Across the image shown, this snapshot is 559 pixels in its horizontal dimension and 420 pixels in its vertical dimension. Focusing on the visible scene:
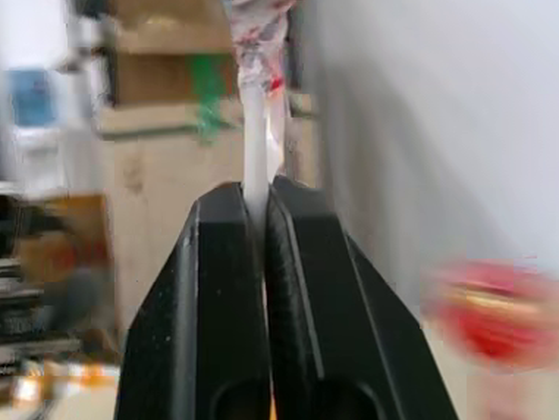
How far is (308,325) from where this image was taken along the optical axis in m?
0.064

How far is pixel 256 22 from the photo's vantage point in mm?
101

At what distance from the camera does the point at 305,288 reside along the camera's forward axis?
0.219ft

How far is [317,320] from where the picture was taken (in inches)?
2.52

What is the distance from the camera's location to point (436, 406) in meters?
0.063

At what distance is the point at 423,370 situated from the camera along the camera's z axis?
6.4cm

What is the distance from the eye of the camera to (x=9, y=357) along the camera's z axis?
312 millimetres

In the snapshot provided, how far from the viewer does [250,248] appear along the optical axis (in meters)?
0.071
